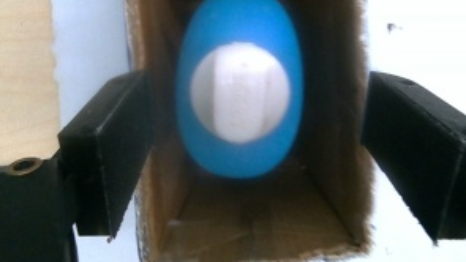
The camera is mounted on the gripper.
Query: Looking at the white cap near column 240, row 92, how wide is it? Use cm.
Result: Close to 3.0 cm.
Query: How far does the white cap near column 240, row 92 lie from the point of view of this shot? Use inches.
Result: It's 4.1 in away.
